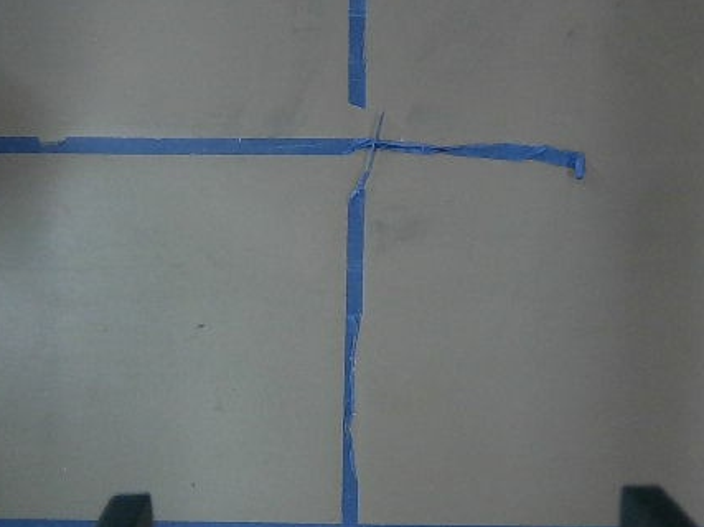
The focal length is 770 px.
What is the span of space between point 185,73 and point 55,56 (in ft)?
0.252

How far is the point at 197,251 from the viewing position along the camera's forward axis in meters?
0.454

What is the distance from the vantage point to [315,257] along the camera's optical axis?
45.6cm

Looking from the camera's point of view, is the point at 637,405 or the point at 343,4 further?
the point at 637,405

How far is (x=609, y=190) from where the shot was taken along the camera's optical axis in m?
0.454

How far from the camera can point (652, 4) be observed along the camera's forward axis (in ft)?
1.444

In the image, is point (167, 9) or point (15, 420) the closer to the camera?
point (167, 9)

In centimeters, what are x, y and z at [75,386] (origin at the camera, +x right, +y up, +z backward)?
(-16.8, -7.5, -46.3)

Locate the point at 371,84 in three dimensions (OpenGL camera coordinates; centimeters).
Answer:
(1.1, 10.4, -44.3)

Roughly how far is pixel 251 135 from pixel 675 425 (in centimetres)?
30.9

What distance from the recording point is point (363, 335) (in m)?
0.463

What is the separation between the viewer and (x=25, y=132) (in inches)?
17.38

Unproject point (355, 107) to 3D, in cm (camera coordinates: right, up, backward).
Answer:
(0.2, 9.1, -44.4)

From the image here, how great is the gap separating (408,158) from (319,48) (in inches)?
3.25

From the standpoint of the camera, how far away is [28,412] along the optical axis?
0.464 m

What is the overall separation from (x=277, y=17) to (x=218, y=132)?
2.95 inches

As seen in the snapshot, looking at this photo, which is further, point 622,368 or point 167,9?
point 622,368

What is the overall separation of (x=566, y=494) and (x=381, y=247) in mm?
190

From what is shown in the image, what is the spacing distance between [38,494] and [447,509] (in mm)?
252

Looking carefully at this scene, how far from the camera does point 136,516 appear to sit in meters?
0.136

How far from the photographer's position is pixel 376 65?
0.441 m
